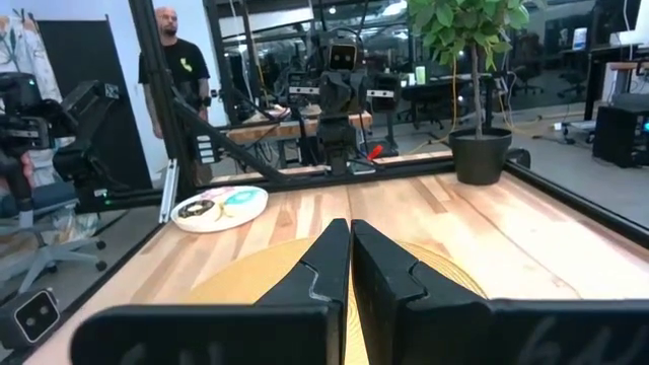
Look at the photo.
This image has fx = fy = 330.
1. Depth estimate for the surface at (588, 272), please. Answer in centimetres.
37.5 cm
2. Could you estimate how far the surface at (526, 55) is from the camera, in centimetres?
471.0 cm
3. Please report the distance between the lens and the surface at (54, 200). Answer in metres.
2.054 m
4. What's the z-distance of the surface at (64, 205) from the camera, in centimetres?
211.8 cm
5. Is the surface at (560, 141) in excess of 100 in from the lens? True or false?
true
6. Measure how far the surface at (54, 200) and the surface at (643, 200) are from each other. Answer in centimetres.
400.7 cm
